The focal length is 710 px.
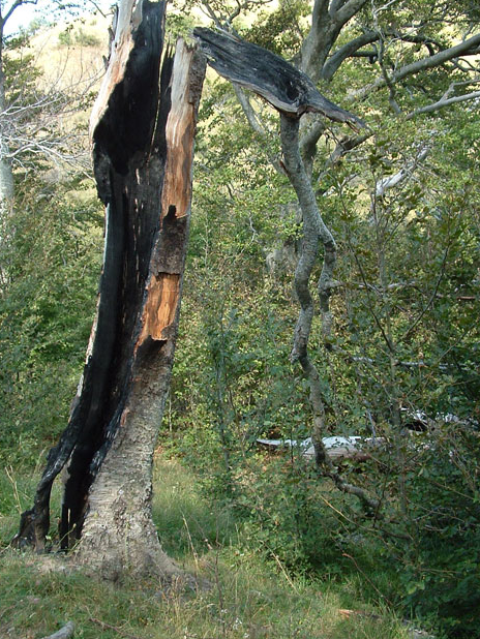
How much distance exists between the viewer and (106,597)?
4.25 m

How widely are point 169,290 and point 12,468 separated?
152 inches

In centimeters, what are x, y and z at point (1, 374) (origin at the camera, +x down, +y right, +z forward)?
(64, -277, 833)

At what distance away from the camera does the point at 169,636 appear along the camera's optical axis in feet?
12.5

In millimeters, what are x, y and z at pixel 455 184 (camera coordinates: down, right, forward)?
(-2321, 3710, 12047)

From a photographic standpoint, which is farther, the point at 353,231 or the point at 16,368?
the point at 16,368

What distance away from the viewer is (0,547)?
509 centimetres

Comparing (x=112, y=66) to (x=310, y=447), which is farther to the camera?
(x=310, y=447)

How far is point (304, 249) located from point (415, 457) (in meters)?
1.45

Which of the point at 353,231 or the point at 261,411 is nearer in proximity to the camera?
the point at 353,231

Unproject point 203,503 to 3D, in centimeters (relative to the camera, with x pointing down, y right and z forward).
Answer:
(166, -33, 651)

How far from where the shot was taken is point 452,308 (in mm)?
4511

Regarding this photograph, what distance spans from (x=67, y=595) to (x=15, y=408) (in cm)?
440

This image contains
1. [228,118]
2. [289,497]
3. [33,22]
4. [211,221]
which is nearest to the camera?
[289,497]

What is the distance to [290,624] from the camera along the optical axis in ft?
13.2

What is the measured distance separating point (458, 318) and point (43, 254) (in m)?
6.19

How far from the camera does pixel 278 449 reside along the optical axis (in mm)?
5927

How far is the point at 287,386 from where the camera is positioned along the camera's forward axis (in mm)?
5647

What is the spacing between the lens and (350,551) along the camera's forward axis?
5711 mm

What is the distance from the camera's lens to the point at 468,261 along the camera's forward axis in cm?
465

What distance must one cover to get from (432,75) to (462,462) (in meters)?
14.8

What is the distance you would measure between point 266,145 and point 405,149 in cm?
462

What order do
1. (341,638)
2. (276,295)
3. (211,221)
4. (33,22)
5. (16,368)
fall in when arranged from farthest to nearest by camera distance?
(33,22) → (211,221) → (276,295) → (16,368) → (341,638)
